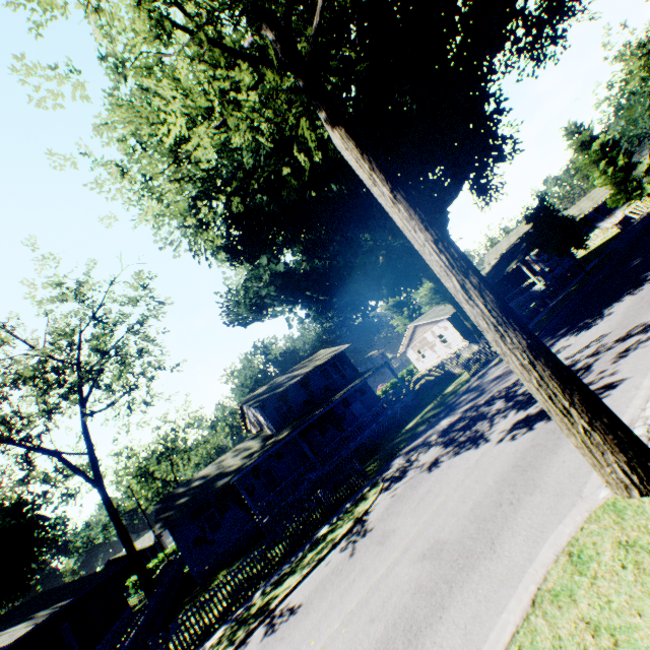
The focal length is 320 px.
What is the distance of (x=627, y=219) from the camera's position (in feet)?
129

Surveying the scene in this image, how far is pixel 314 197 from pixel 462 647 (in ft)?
81.6

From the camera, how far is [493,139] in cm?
2880

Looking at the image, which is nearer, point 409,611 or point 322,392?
point 409,611

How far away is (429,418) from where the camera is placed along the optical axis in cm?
2039

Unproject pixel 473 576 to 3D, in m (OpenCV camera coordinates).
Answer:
(2.85, 4.81, 6.21)

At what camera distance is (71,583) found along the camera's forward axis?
90.2ft

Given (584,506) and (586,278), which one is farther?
(586,278)

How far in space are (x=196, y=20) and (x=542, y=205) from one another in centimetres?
2952

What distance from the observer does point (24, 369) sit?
87.8 ft

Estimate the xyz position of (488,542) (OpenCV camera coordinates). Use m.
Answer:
(3.38, 4.52, 6.74)

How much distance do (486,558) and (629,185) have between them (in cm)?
5888

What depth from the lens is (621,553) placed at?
457cm

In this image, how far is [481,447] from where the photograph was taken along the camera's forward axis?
36.6ft

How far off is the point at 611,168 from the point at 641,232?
77.0 ft

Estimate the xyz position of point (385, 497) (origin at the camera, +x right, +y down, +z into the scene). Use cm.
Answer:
(245, 699, 1320)

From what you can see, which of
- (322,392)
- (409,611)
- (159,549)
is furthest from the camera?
(159,549)

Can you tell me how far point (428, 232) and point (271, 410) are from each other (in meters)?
25.3

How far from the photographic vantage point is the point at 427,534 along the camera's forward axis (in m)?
8.61

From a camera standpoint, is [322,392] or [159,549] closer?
[322,392]

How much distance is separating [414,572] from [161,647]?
1149cm

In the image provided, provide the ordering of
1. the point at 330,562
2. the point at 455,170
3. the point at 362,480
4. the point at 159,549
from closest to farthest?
the point at 330,562
the point at 362,480
the point at 455,170
the point at 159,549

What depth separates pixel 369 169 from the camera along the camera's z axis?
22.7ft
